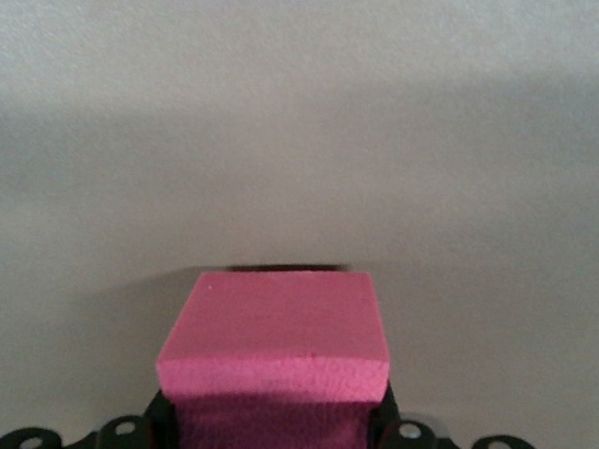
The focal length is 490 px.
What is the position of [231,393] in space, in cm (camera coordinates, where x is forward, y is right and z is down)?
(13.2, -1.8, 4.5)

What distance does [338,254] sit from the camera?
18.8 cm

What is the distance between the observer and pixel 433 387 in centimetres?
20.7

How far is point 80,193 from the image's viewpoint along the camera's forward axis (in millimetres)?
178

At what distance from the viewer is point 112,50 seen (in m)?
0.163

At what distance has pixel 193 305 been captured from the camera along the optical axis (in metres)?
0.158

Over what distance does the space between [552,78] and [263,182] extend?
0.356ft

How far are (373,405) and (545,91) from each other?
12.3 cm

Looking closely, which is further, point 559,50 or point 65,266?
point 65,266

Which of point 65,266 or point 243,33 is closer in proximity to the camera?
point 243,33

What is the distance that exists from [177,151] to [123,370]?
0.310 feet

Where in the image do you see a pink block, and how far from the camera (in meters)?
(276, 344), 0.135 meters

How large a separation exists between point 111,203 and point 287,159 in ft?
0.217

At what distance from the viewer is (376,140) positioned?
0.573 ft

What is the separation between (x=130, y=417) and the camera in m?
0.121

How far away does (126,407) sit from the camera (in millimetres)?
208

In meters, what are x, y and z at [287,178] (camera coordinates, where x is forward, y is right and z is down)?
(0.178, -0.004, -0.017)
